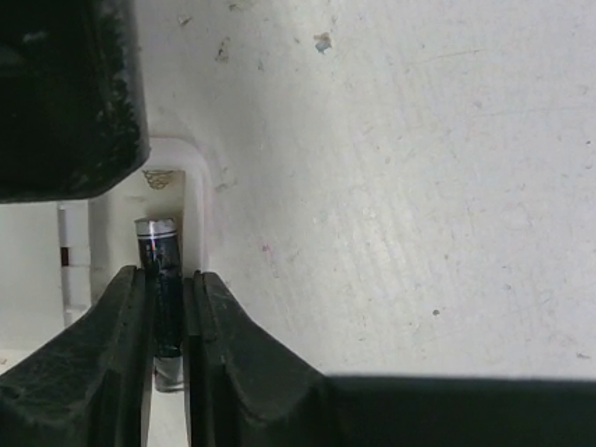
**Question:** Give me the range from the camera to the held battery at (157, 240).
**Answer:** 13.5 centimeters from the camera.

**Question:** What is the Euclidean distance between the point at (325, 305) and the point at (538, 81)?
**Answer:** My estimate is 7.5 centimeters.

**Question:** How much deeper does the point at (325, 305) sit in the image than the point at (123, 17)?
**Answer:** 12.4 centimeters more distance.

